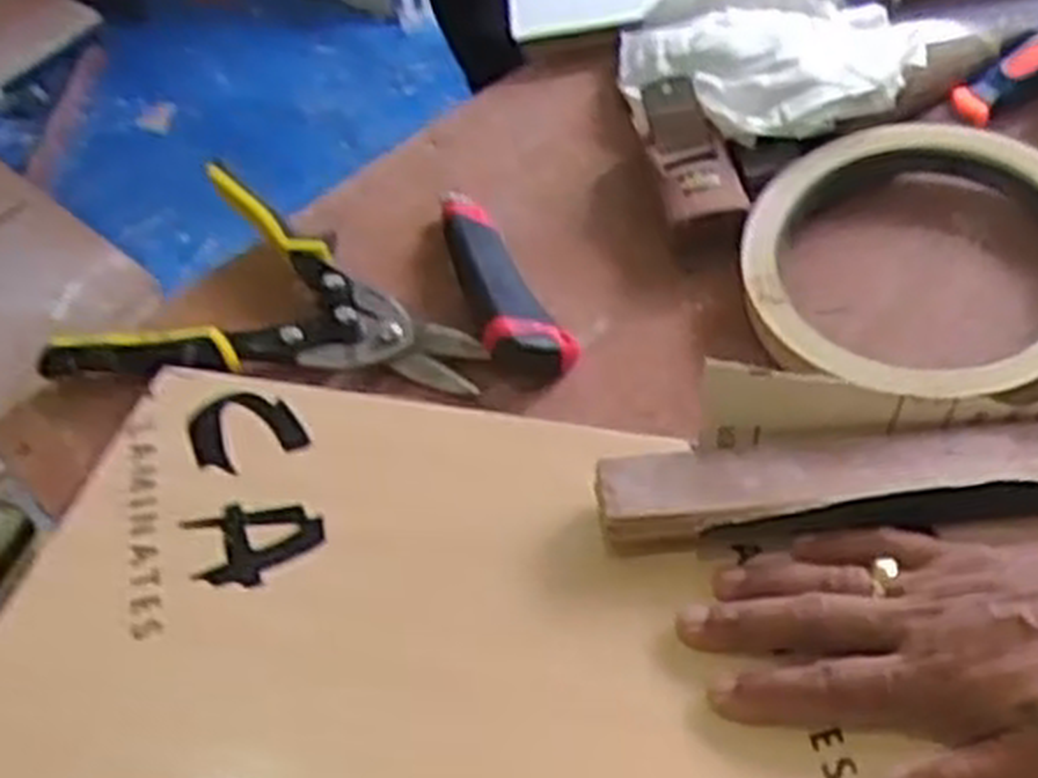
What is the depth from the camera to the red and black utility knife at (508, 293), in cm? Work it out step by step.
Opposite edges: (441, 202), (562, 377)
True size across the line of sight ~ 11.6 cm
Size in the image = sqrt((562 - 441)**2 + (377 - 202)**2) = 213 px
Focal length ~ 1290 px
Distance = focal length * true size / size in the image = 1290 * 11.6 / 213 = 70.3 cm
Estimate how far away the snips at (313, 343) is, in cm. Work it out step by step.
Opposite edges: (55, 340), (486, 359)
True size across the line of sight ~ 24.3 cm
Size in the image = sqrt((486 - 55)**2 + (359 - 340)**2) = 431 px
Distance = focal length * true size / size in the image = 1290 * 24.3 / 431 = 72.7 cm
